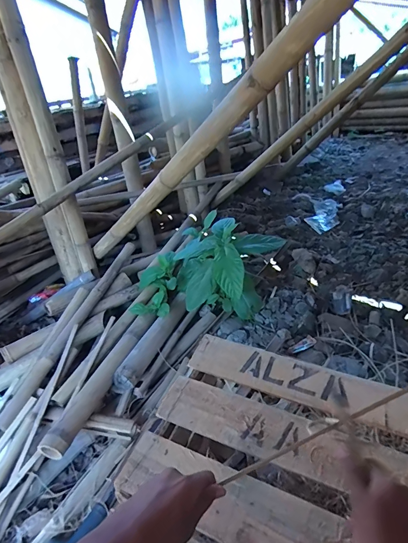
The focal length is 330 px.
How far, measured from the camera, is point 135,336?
3.866ft

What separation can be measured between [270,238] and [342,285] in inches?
18.16

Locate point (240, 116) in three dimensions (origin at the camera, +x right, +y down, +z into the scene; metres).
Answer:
(0.082, -0.353, 0.743)

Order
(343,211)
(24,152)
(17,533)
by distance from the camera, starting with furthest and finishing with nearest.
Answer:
(343,211)
(24,152)
(17,533)

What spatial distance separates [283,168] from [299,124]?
1.105 m

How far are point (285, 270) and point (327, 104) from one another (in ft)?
2.546

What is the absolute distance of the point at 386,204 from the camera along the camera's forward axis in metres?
2.125

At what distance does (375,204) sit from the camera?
7.034 feet

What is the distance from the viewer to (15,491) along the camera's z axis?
0.839 m

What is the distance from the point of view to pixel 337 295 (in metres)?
1.419

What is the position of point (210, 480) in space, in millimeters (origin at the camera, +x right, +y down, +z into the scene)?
(7, 232, 361)

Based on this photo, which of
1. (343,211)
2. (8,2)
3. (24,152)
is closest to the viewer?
(8,2)

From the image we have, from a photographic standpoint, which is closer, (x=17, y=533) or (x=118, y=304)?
(x=17, y=533)

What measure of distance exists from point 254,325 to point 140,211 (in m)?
0.650

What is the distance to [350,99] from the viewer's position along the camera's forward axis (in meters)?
2.133

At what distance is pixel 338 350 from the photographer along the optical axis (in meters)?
1.195

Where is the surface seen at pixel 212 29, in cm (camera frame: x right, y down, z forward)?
(4.8, -139.7, 187.4)

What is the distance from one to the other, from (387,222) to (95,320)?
1695mm

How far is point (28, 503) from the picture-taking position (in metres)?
0.850

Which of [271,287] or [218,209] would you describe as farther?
[218,209]

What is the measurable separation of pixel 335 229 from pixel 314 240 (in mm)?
192

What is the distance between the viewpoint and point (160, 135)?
6.355ft

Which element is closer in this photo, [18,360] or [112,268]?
[18,360]
